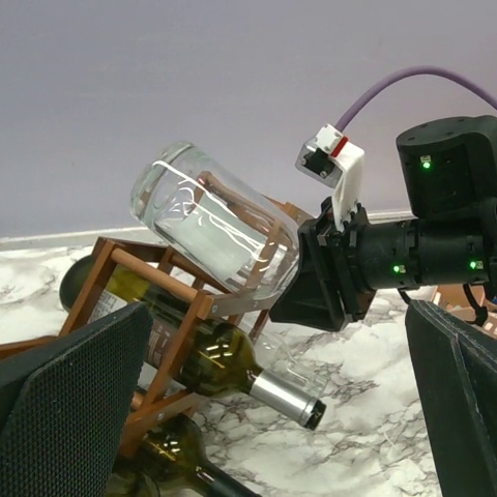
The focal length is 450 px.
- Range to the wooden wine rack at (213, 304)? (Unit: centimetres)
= 38.4
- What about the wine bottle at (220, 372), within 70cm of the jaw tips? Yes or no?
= yes
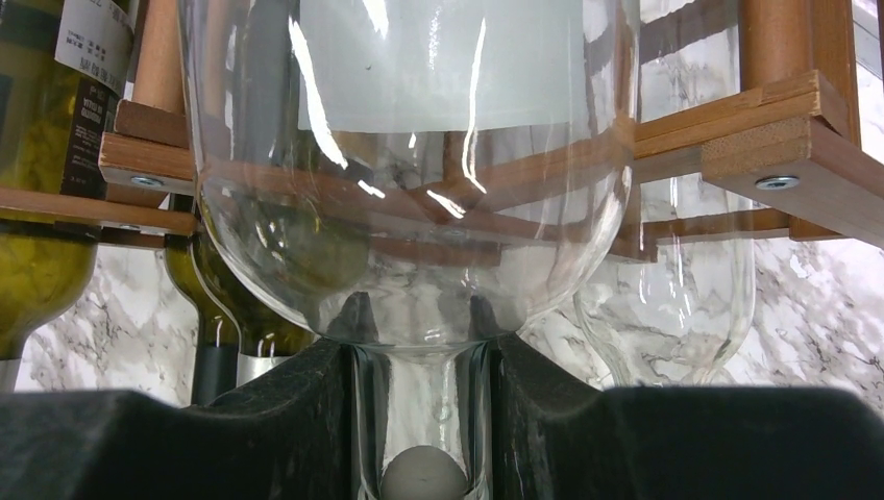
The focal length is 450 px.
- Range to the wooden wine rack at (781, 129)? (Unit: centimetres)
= 8.8
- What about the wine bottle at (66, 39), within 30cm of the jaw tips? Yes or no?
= yes
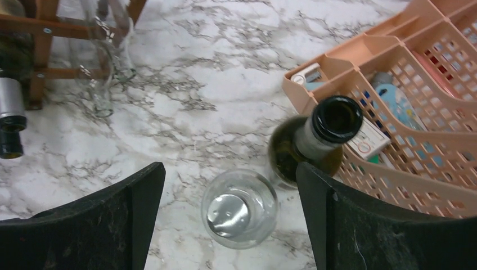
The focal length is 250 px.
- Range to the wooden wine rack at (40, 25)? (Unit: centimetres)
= 32.7
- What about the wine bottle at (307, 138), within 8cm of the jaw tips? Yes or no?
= yes
